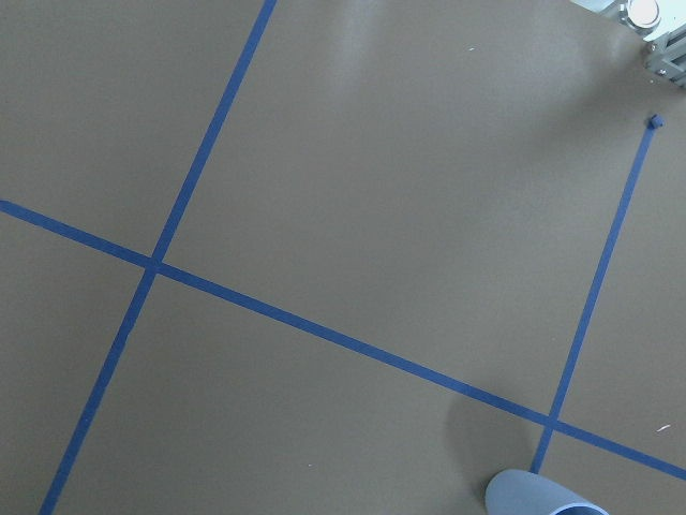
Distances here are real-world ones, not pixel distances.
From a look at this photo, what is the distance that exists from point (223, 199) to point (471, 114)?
0.25 meters

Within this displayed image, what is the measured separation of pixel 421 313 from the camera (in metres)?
0.47

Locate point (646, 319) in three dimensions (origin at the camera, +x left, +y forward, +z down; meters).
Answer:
(-0.308, 0.505, 0.060)

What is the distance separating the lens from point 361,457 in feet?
1.49

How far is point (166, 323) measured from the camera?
432 mm

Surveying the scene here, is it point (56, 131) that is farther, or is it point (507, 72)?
point (507, 72)

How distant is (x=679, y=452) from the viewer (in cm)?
50.5

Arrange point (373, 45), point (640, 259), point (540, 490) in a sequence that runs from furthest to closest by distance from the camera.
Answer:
1. point (640, 259)
2. point (373, 45)
3. point (540, 490)

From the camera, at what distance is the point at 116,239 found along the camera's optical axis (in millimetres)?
428

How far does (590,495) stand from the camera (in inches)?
19.20

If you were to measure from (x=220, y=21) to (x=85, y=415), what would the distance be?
36.2cm

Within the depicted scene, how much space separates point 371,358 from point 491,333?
0.12 metres

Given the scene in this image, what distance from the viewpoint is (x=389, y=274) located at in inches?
18.28

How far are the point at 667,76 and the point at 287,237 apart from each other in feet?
1.39

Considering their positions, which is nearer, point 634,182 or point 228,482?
point 228,482

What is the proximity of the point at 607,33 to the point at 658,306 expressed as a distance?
0.931 feet

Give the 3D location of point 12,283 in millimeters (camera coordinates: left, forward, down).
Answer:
(275, 413, 19)

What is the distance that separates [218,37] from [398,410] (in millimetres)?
376

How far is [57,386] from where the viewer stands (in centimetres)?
41.6

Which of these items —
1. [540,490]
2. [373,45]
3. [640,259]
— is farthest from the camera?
[640,259]

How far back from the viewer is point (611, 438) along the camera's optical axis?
19.44 inches

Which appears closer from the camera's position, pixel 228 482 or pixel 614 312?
pixel 228 482

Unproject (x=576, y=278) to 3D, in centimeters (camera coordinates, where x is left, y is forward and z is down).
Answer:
(-23.0, 49.4, 1.8)
